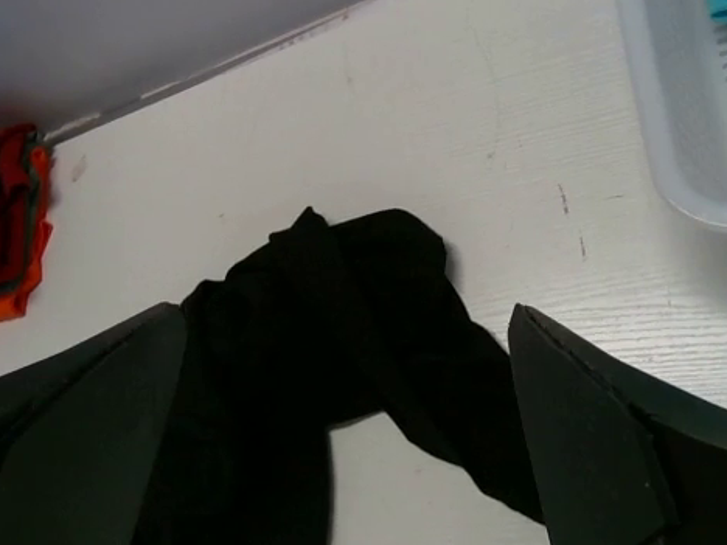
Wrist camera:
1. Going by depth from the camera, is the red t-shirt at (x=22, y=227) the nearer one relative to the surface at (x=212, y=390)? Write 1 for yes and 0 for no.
0
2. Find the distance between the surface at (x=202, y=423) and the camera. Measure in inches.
16.9 inches
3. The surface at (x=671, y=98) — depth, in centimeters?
30.7 centimeters
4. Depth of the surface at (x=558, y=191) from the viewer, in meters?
0.413 meters
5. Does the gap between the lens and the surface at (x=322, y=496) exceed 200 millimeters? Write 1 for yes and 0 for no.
1
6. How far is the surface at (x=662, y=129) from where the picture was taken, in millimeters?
290 millimeters
